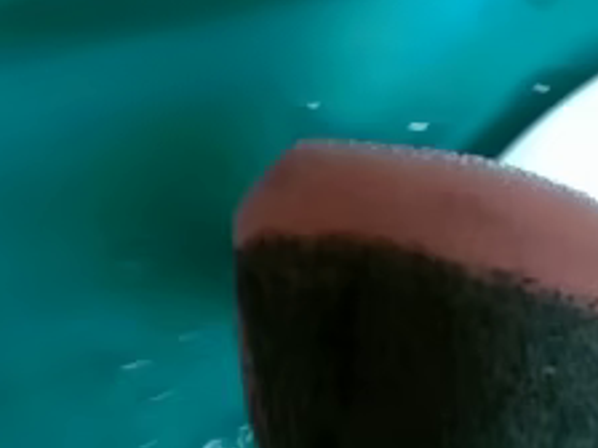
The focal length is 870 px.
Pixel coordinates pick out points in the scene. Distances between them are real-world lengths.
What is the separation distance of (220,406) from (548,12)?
0.100m

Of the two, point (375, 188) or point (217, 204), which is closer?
point (375, 188)

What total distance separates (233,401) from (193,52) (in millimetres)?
68

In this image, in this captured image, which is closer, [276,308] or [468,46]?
[276,308]

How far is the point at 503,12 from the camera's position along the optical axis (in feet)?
0.530

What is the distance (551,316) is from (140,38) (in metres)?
0.112

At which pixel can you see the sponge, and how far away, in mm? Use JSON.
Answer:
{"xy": [513, 409], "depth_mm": 66}

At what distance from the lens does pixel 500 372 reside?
6.6 cm

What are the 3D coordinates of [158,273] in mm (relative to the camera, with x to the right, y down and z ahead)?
(-26, 10, 170)

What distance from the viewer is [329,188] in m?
0.075

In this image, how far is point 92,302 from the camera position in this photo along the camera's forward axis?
0.557 ft

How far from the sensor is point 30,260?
16.7 cm

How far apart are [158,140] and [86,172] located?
1.4 cm

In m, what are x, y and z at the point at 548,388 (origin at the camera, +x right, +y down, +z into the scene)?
(0.020, 0.013, 0.066)

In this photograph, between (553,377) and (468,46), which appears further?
(468,46)

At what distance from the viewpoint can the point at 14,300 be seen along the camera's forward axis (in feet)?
0.554

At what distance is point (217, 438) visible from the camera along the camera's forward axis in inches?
7.00

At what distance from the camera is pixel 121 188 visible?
166 millimetres
